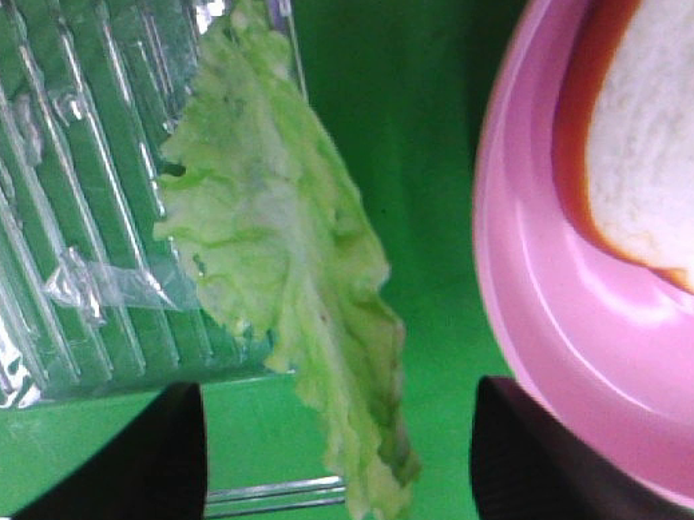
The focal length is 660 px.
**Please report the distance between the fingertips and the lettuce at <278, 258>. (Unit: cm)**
7.2 cm

